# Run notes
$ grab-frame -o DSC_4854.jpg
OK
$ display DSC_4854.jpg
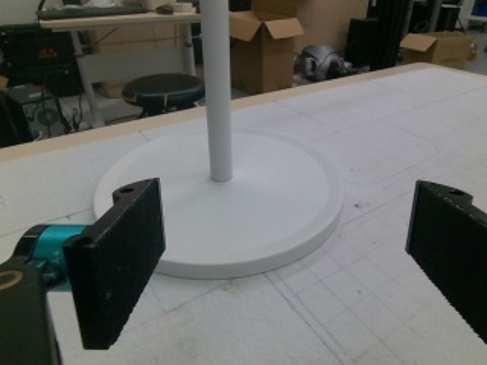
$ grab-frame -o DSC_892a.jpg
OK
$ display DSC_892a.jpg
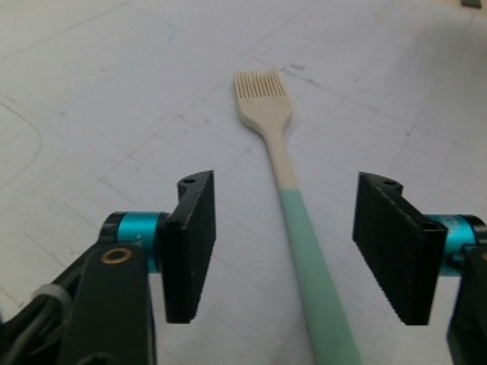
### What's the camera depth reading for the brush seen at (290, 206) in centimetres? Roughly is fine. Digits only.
16

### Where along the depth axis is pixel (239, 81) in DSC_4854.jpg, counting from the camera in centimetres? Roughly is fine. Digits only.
261

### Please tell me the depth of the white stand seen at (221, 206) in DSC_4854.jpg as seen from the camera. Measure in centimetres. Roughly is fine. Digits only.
26

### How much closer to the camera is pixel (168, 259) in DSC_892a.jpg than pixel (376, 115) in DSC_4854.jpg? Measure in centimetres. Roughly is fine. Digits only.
36

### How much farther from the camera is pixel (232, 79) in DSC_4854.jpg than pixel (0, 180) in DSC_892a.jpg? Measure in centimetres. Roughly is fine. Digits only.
254

